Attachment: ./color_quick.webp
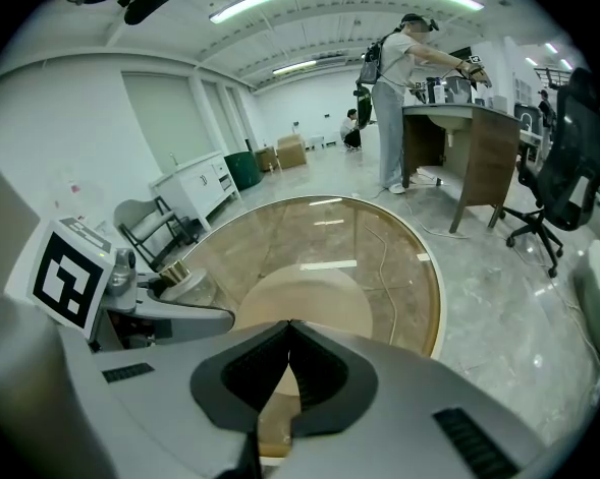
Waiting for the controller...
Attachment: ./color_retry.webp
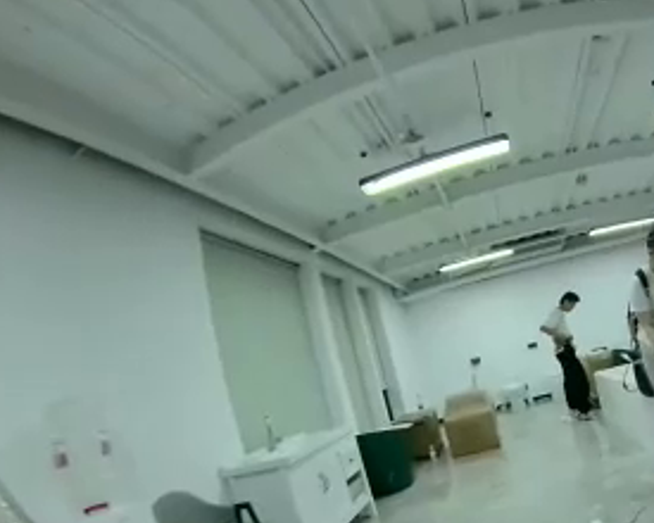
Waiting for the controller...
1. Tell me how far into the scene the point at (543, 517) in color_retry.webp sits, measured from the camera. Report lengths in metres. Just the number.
1.50
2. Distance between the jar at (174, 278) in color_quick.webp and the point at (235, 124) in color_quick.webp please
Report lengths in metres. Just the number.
4.40
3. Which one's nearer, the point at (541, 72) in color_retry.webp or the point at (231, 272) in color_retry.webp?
point at (541, 72) in color_retry.webp
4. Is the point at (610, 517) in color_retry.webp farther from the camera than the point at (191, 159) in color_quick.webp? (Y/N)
N.
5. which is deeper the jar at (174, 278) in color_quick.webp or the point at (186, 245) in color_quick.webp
point at (186, 245) in color_quick.webp
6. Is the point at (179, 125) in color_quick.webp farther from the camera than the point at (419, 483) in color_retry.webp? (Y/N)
N.
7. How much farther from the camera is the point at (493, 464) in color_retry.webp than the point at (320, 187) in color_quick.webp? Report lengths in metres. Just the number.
0.94
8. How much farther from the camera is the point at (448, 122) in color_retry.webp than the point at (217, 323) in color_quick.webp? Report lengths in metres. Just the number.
2.70
